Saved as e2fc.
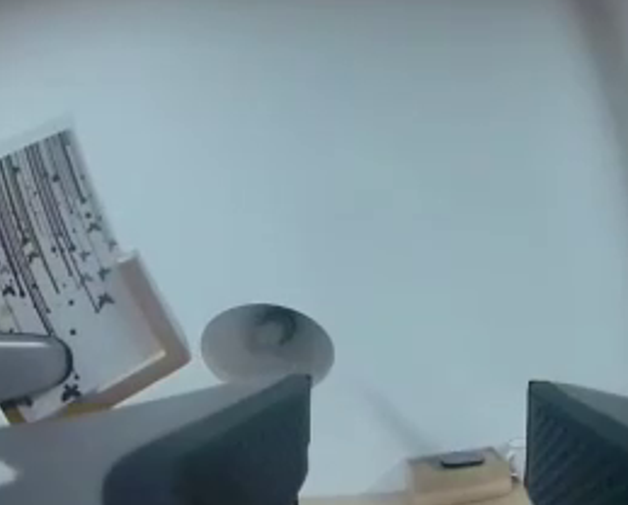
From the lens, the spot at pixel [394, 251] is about 89.7cm away.
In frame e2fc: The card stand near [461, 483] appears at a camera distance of 69.9cm.
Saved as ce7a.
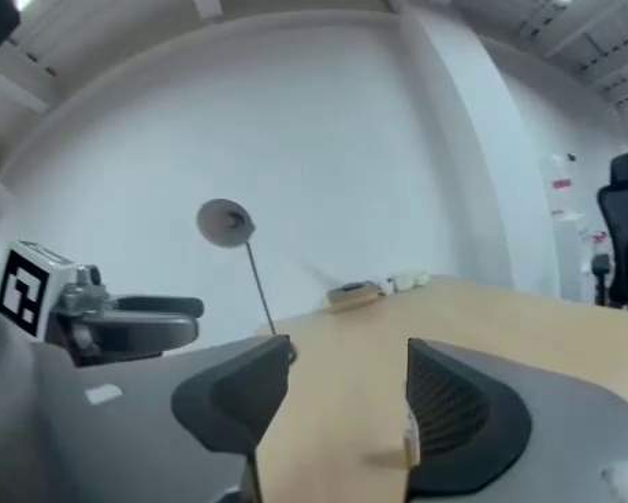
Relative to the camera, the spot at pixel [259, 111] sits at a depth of 99.5cm.
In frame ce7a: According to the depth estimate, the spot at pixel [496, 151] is 77.0cm from the camera.
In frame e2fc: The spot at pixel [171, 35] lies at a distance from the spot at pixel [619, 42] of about 161.7cm.
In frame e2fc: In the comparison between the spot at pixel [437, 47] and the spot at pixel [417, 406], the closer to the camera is the spot at pixel [417, 406].
